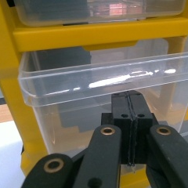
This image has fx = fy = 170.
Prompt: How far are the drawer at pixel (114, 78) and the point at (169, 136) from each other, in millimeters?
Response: As the crow flies, the drawer at pixel (114, 78) to the point at (169, 136) is 37 millimeters.

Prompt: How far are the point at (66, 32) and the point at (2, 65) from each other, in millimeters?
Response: As the crow flies, the point at (66, 32) to the point at (2, 65) is 40 millimeters.

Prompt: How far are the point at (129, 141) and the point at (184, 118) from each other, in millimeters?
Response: As the crow flies, the point at (129, 141) to the point at (184, 118) is 120 millimeters.

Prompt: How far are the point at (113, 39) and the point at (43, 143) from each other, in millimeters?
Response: As the crow flies, the point at (113, 39) to the point at (43, 143) is 95 millimeters.

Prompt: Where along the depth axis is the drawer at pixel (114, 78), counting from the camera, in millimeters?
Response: The estimated depth of the drawer at pixel (114, 78) from the camera is 84 millimeters.

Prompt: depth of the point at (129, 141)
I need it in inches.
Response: Looking through the camera, the point at (129, 141) is about 3.3 inches away.

